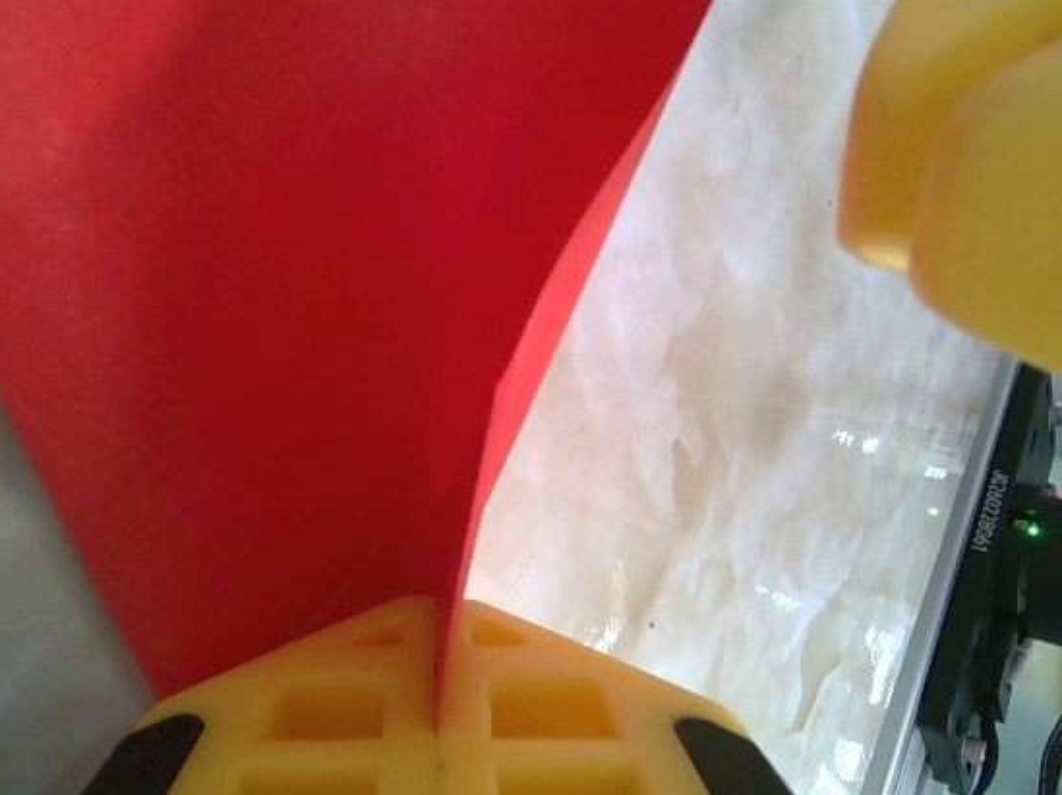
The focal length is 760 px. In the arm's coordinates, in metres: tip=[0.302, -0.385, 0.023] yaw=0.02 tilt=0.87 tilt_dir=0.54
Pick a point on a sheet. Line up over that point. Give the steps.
Sheet: at (213, 236)
Going straight down, the gripper lands at: (402, 620)
Offset right in the image: about -0.026 m
Offset up in the image: about 0.047 m
Image right, in the arm's axes = (cos(yaw), sin(yaw)) = (cos(0.02), sin(0.02)) = (1.000, 0.020)
Image up, in the arm's axes = (-sin(yaw), cos(yaw)) = (-0.020, 1.000)
Move = offset right * image right + offset up * image up = -0.026 * (1.000, 0.020) + 0.047 * (-0.020, 1.000) = (-0.027, 0.046) m
Target = tip + move = (0.302, -0.385) + (-0.027, 0.046) = (0.275, -0.339) m
Distance to move = sqrt((-0.027)^2 + 0.046^2) = 0.053 m
Lined up to begin with (within 0.02 m)? 0.053 >= 0.02, so no
